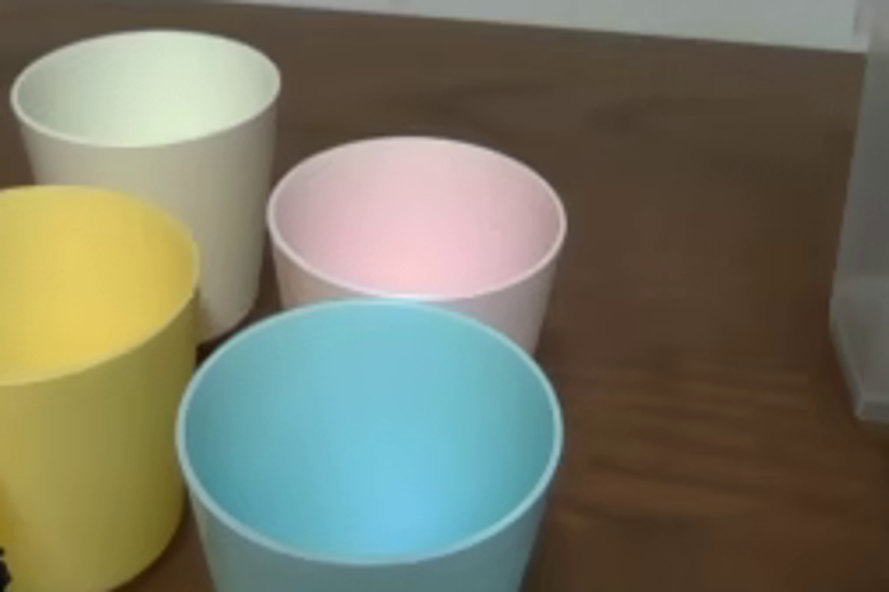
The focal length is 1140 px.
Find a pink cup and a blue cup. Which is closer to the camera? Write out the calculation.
Pink cup: at (414, 218), depth ~ 36.9 cm
Blue cup: at (369, 415), depth ~ 27.8 cm
Compare the depths: 27.8 < 36.9
Closer: blue cup
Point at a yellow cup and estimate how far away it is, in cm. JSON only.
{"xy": [19, 299], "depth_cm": 31.3}
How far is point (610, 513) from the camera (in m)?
0.32
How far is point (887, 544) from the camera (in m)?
0.32
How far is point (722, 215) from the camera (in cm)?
46.3
